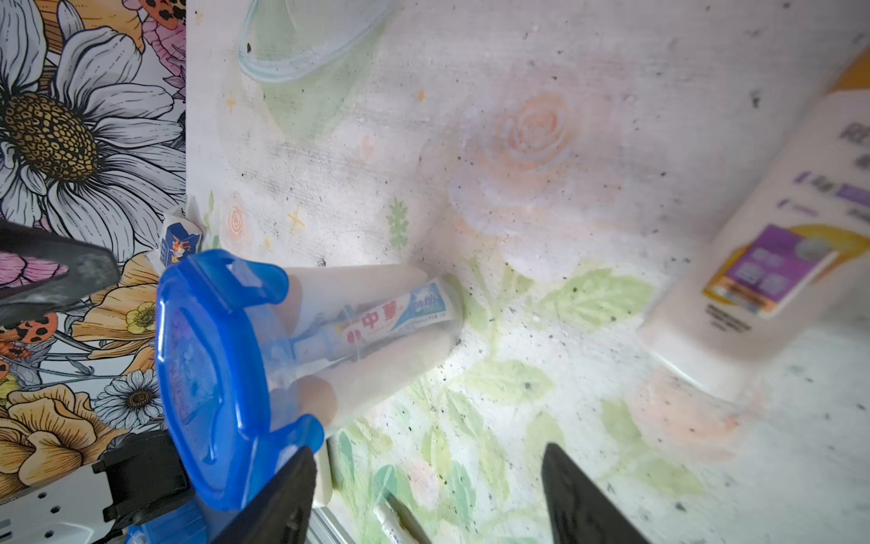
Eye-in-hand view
(1) lateral offset of the toothpaste tube @ (395, 311) from the gripper fingers (inches)?
Solution: left: 0.8
(2) gripper pushed 4.5 inches where it points... still short of the toothpaste tube @ (395, 311)? (yes/no)
Solution: no
